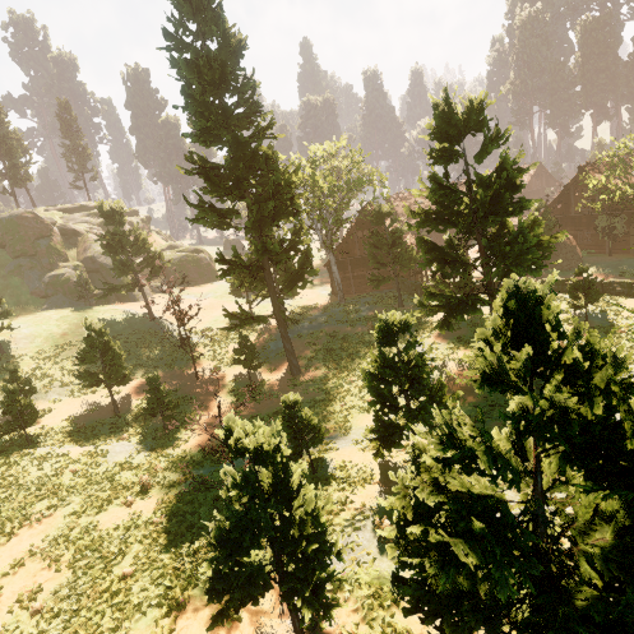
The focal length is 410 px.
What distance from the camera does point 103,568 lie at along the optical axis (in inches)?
551

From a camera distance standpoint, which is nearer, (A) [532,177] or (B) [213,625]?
(B) [213,625]

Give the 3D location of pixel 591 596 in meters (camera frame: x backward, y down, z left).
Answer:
(-4.51, 3.01, -2.97)

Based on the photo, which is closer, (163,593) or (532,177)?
(163,593)

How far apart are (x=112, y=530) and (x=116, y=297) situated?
36364 mm

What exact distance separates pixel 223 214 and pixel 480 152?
14.2m

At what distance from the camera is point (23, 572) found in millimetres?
14371

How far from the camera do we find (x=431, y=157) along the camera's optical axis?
1918 cm

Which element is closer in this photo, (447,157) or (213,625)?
(213,625)

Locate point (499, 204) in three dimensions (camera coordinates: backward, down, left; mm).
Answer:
(-16960, -4754, -7681)

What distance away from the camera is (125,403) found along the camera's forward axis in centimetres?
2756

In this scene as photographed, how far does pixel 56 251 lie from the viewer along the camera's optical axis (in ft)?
146

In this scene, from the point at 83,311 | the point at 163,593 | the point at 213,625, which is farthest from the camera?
the point at 83,311

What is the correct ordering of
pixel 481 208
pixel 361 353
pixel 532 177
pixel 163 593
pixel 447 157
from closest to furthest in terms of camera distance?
pixel 163 593 < pixel 481 208 < pixel 447 157 < pixel 361 353 < pixel 532 177

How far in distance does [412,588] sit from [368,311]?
95.2 ft

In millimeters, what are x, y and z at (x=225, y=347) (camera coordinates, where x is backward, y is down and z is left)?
(-33865, 2461, 7576)

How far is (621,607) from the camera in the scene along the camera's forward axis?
12.6 feet

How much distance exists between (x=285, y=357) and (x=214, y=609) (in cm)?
2004

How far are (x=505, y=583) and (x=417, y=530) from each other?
1125mm

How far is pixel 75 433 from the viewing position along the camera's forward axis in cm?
2372

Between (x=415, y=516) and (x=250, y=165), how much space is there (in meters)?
21.2

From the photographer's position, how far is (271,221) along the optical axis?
76.9 ft

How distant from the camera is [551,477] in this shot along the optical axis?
5.41 metres
